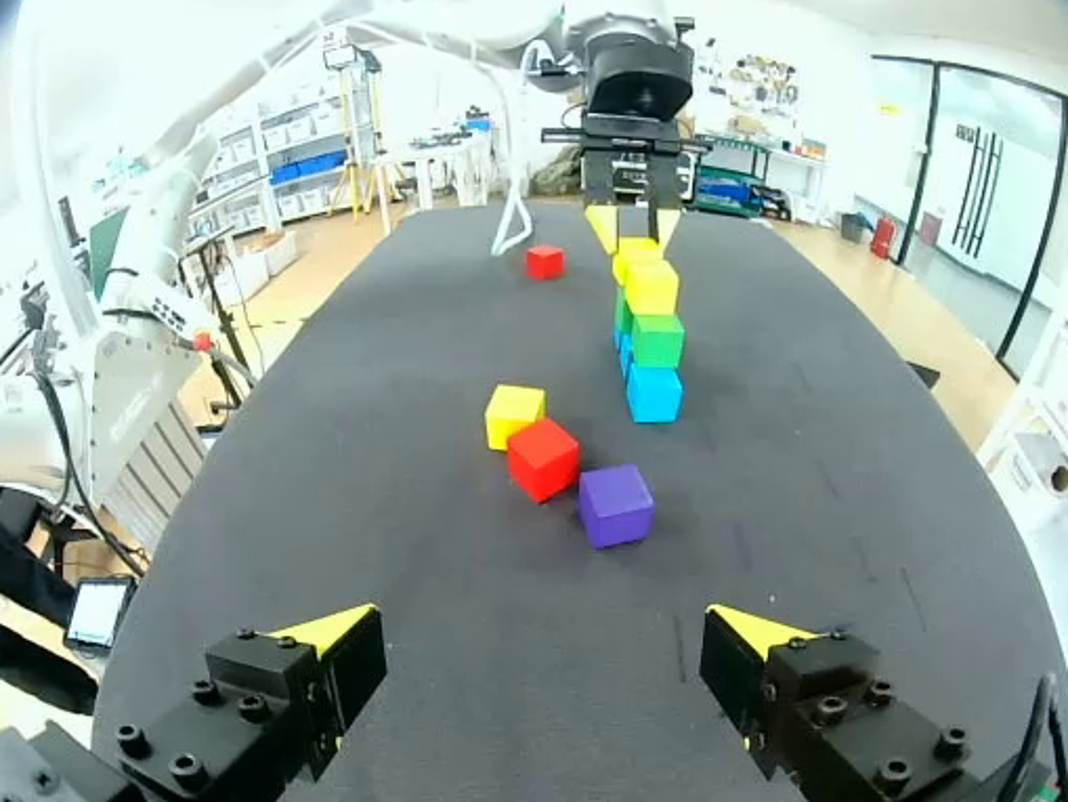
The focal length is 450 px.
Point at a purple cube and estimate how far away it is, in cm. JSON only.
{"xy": [617, 504], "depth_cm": 21.6}
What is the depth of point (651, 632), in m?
0.198
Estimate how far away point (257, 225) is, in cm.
348.6
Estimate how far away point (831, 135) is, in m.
3.129
